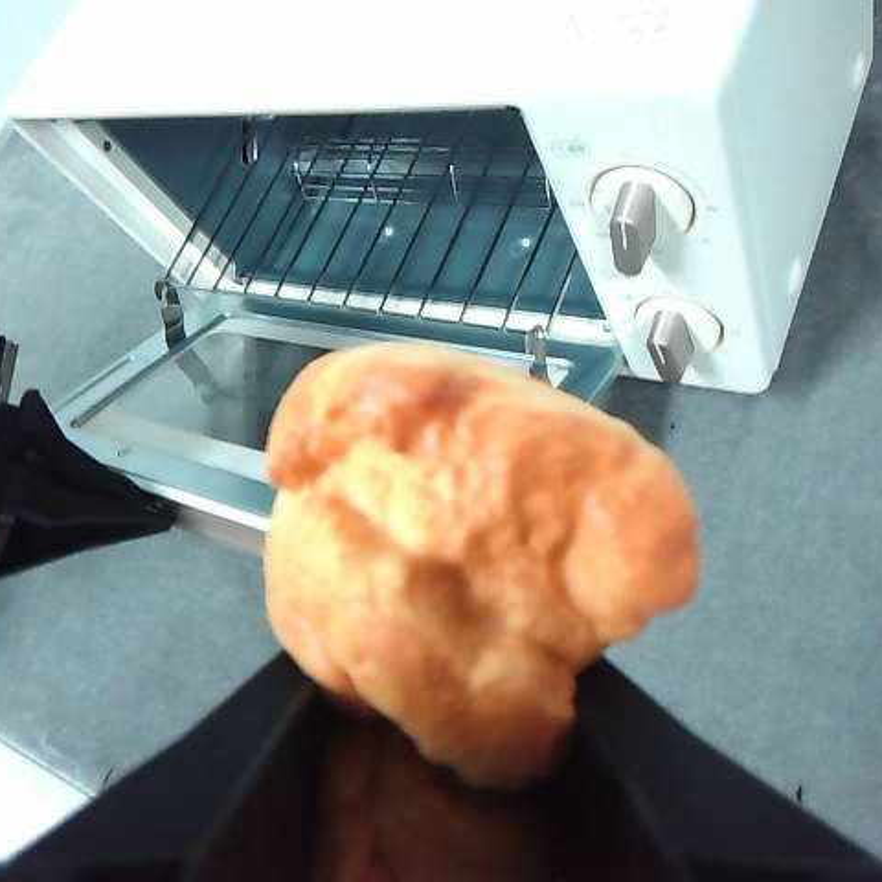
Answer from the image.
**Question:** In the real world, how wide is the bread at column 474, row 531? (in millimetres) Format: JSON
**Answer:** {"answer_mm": 44}

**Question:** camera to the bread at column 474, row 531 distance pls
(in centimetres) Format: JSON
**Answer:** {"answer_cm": 8.5}

